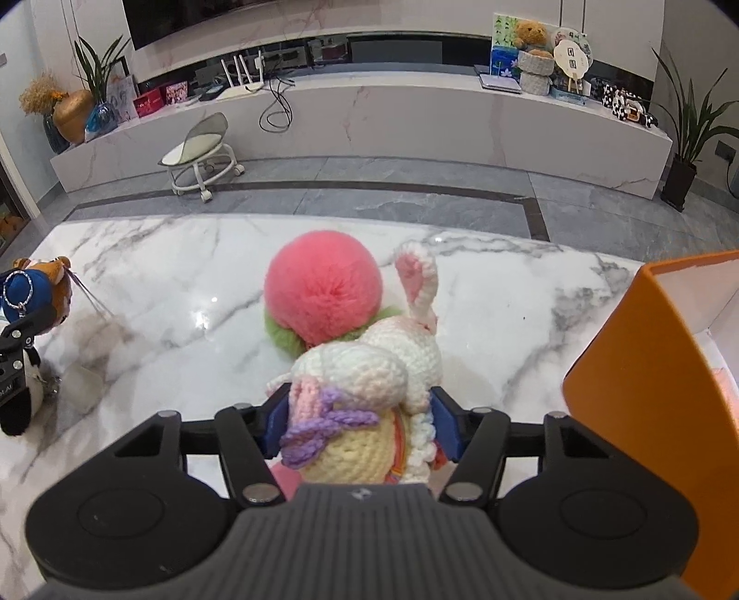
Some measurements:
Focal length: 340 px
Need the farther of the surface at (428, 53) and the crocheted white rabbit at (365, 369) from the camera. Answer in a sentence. Looking at the surface at (428, 53) and the crocheted white rabbit at (365, 369), the one further back is the surface at (428, 53).
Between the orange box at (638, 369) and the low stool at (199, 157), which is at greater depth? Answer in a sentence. Between the orange box at (638, 369) and the low stool at (199, 157), the greater distance from the camera belongs to the low stool.
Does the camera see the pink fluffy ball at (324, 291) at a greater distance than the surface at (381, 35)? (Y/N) N.
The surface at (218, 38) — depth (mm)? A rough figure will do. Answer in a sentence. The distance from the camera to the surface at (218, 38) is 1128 mm.
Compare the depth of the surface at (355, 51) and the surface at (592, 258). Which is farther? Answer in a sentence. Given the surface at (355, 51) and the surface at (592, 258), the farther one from the lens is the surface at (355, 51).
